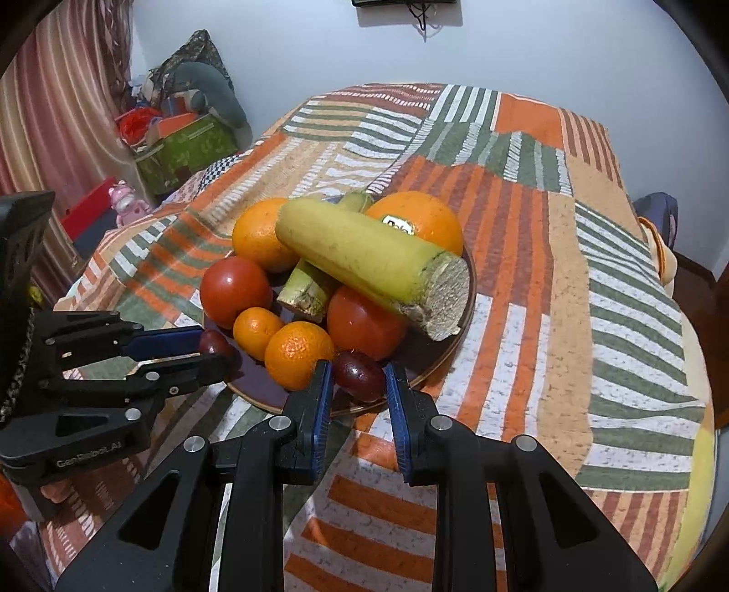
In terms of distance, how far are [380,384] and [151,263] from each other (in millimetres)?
280

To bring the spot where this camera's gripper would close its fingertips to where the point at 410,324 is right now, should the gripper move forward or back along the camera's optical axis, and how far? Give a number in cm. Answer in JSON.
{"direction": "back", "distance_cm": 2.5}

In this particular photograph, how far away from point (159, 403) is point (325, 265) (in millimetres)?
102

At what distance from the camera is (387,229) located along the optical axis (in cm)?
11.7

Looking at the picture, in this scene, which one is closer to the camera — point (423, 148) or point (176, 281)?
point (176, 281)

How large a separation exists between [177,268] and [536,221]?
1.200ft

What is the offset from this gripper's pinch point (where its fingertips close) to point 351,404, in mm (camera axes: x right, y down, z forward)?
(-4, 13, 2)

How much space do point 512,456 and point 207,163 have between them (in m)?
1.602

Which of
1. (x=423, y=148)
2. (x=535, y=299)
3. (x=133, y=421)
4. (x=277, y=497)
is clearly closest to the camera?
(x=277, y=497)

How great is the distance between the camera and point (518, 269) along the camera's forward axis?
0.585 feet

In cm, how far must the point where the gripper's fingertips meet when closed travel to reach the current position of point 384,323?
3.0

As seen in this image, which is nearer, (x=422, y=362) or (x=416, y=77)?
(x=422, y=362)

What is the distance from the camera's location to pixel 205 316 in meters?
0.188

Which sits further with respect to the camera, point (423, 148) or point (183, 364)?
point (423, 148)

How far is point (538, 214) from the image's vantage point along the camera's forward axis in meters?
0.222

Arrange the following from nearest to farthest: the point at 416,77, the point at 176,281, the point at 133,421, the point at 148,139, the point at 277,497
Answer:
the point at 277,497 → the point at 133,421 → the point at 176,281 → the point at 416,77 → the point at 148,139

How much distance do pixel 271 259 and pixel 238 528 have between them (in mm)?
174

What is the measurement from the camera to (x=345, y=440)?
12.7 centimetres

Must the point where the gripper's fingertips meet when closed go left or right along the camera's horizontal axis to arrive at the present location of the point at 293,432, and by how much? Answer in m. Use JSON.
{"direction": "left", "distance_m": 0.019}

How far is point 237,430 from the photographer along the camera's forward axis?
0.455 ft

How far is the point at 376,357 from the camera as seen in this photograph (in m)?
0.142

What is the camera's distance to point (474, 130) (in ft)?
1.029

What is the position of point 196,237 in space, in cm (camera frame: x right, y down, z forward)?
(-18.0, -7.3, 27.5)

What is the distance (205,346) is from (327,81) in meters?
1.315

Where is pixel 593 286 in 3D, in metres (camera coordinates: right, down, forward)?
(0.181, -0.012, 0.158)

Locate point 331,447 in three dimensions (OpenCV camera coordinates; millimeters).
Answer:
(-12, 72, 126)

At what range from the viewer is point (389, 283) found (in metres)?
0.102
